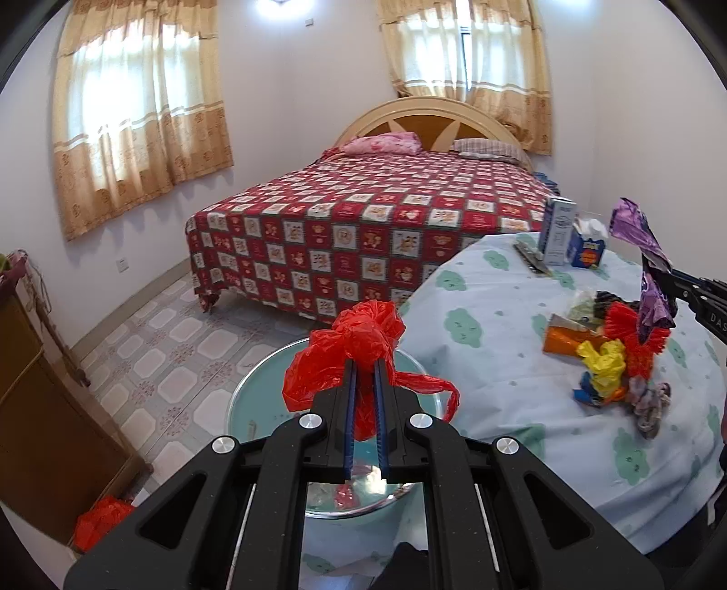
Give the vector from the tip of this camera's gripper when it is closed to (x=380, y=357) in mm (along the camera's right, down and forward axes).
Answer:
(7, -10, -13)

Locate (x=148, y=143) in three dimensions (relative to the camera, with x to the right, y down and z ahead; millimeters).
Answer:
(-1471, -1059, 1258)

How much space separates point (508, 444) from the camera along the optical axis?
0.06 metres

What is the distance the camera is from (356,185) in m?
1.09

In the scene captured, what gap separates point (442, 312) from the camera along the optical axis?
0.35 m

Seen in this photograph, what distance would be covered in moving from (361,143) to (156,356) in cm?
216.1

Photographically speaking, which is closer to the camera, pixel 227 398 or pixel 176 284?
pixel 227 398

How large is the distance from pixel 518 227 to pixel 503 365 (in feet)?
1.65

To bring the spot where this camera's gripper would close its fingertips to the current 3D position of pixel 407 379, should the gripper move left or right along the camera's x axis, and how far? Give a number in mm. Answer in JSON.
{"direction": "right", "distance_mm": 22}

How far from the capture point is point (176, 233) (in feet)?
5.82

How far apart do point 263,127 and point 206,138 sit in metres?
0.74

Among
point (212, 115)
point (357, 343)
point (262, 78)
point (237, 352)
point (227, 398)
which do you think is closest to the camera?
point (357, 343)

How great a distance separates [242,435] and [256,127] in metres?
2.80

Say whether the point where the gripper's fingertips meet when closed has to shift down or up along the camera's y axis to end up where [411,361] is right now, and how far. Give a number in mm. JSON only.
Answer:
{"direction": "down", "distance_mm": 36}

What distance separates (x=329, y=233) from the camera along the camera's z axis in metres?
0.86

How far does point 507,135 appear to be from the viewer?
1.93 metres

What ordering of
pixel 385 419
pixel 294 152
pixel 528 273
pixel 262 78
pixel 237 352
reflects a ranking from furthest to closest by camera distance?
1. pixel 294 152
2. pixel 262 78
3. pixel 237 352
4. pixel 528 273
5. pixel 385 419

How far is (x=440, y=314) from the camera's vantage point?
1.159ft

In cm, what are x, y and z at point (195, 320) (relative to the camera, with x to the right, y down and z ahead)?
(-96.7, 12.3, 140.1)

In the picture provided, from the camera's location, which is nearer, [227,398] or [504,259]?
[504,259]

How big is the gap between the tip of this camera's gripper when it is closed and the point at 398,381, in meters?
0.02

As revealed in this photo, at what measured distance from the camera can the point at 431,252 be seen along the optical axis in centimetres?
75.2

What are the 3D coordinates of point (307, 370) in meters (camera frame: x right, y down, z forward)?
(-0.027, 0.034, 0.127)

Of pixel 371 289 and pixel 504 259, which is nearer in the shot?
pixel 504 259

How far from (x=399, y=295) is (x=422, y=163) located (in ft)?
3.86

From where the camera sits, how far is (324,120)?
251.1 centimetres

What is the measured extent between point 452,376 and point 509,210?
0.63 meters
